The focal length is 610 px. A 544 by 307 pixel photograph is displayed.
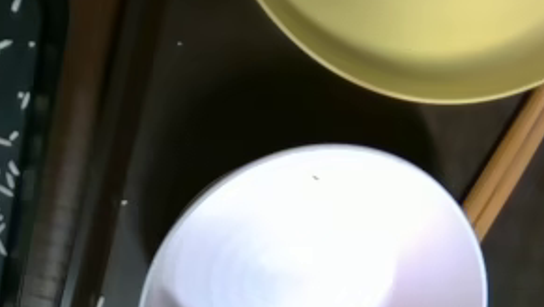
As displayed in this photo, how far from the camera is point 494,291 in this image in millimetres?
275

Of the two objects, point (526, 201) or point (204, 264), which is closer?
point (204, 264)

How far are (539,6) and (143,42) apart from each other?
152 millimetres

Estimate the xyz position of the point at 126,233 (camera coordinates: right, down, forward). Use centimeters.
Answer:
(-5.5, 3.0, 22.3)

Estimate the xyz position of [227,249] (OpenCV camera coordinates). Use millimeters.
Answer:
(-18, 37, 234)

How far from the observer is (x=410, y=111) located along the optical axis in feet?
0.821

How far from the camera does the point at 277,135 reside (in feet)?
0.774

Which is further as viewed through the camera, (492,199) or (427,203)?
(492,199)

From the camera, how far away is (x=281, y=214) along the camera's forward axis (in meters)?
0.239

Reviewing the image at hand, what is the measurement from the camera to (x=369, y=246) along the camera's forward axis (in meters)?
0.252

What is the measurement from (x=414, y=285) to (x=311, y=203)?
0.050m

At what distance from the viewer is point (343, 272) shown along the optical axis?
0.822ft

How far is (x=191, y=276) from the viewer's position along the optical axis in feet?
0.755

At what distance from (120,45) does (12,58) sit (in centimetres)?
3.8

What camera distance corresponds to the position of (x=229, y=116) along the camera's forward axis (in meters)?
0.229

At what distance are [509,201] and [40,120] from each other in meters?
0.191

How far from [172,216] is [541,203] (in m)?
0.154

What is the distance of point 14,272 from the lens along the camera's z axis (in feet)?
0.694

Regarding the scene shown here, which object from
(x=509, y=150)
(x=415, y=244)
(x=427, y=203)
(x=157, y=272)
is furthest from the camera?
(x=509, y=150)

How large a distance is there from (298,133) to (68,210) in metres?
0.091

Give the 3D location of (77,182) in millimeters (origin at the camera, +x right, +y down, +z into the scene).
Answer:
(-72, 10, 216)

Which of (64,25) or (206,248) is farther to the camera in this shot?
(206,248)

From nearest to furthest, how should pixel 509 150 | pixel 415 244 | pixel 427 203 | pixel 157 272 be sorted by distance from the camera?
pixel 157 272 → pixel 427 203 → pixel 415 244 → pixel 509 150
